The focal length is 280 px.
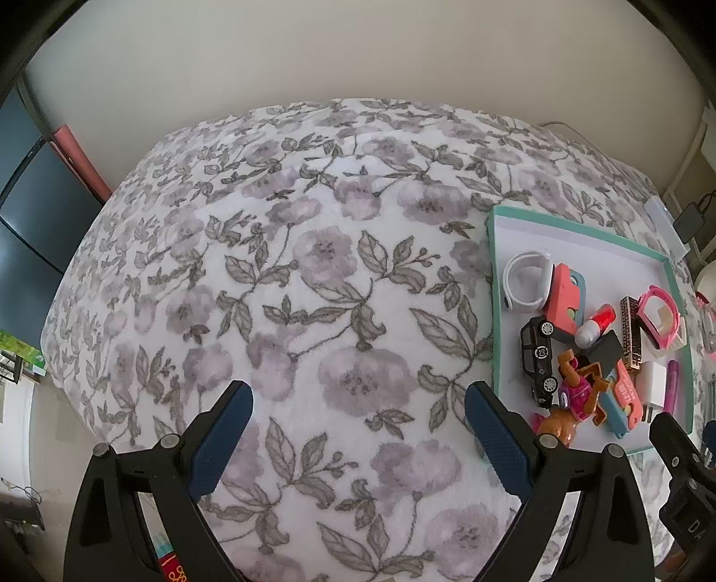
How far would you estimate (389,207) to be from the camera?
0.952ft

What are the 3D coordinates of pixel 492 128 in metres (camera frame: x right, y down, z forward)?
(0.225, -0.296, 0.343)

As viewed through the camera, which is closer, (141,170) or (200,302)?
(200,302)

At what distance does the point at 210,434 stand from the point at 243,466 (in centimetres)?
16.3

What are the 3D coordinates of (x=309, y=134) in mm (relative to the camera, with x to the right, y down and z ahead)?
(-77, -287, 385)

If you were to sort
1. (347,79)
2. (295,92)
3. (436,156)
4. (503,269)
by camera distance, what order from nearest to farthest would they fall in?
1. (503,269)
2. (436,156)
3. (347,79)
4. (295,92)

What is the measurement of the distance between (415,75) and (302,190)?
34.5 cm

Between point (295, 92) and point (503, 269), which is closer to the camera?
point (503, 269)

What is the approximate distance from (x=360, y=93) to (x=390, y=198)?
34.5 cm

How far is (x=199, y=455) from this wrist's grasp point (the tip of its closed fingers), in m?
0.082

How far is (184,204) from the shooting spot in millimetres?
363

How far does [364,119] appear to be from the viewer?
15.16 inches

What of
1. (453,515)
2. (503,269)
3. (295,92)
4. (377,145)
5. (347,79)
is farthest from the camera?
(295,92)

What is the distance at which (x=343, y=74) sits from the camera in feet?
1.329

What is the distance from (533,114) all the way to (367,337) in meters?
0.533

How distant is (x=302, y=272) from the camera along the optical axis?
0.269 m

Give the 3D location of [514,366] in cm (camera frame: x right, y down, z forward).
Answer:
(13.2, 5.0, 20.1)

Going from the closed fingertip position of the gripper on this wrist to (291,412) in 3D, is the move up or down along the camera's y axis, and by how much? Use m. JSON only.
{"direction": "down", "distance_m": 0.052}

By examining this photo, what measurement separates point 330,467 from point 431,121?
19.08 inches

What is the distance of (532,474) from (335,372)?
0.181 m

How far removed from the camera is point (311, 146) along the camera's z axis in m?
0.366

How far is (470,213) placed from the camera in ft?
0.885

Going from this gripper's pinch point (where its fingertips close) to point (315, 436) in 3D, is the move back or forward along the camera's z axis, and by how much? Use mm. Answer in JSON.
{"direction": "forward", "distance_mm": 72}

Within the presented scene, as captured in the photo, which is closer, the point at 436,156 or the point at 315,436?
the point at 315,436

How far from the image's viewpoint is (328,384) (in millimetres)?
220

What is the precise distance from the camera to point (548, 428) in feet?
0.478

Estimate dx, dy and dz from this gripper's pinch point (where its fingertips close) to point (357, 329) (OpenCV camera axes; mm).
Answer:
(1, -16, 107)
